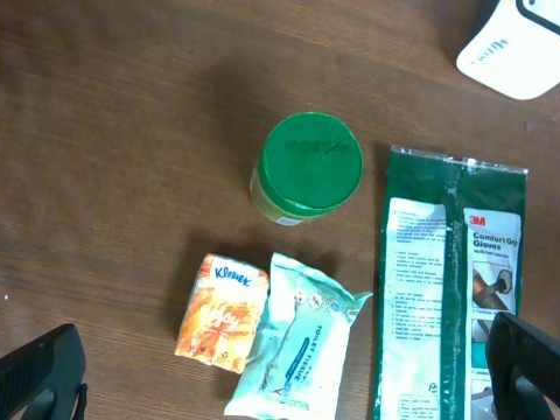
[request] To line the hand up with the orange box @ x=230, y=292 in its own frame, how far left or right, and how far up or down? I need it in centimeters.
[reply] left 3.3; down 10.3
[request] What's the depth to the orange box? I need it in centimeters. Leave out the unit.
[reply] 27.6
